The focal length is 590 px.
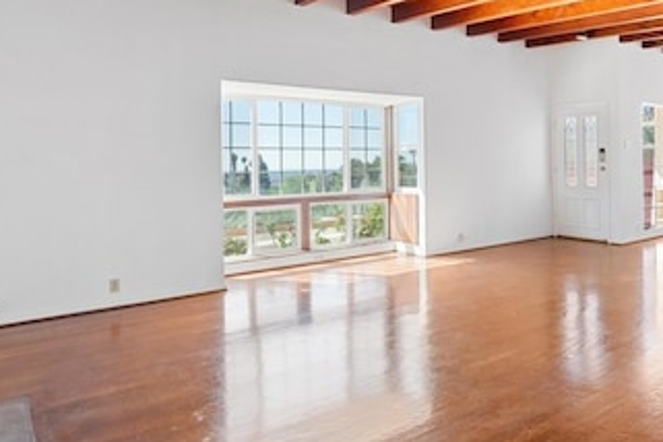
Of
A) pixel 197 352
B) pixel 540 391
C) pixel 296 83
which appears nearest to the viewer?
pixel 540 391

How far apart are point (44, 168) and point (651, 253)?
19.8ft

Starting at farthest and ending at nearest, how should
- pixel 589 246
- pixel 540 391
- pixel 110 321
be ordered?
pixel 589 246 > pixel 110 321 > pixel 540 391

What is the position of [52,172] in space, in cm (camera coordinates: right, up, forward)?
(-199, 39, 486)

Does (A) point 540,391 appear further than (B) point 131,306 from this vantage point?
No

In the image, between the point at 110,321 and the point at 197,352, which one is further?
the point at 110,321

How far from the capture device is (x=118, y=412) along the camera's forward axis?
3161mm

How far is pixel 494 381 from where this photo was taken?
10.2 feet

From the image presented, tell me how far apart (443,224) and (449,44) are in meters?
2.13

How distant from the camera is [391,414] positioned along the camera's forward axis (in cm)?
285

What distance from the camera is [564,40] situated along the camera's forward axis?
22.9 ft

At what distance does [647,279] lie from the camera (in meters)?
5.09

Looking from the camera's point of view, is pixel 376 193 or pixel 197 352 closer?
pixel 197 352

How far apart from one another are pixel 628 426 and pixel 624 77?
19.1 feet

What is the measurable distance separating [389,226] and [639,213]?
3357 millimetres

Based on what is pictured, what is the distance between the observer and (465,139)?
6.95 metres

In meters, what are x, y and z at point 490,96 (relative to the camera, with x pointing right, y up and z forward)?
(2.01, 1.57, 7.12)

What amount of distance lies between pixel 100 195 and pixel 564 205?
560cm

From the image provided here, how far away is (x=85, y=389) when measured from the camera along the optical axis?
11.5ft

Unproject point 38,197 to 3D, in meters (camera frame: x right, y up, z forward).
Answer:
(-2.06, 0.21, 4.83)

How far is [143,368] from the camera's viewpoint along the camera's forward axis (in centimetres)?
373

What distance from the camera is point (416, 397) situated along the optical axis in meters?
3.00

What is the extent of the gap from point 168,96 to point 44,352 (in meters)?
2.14
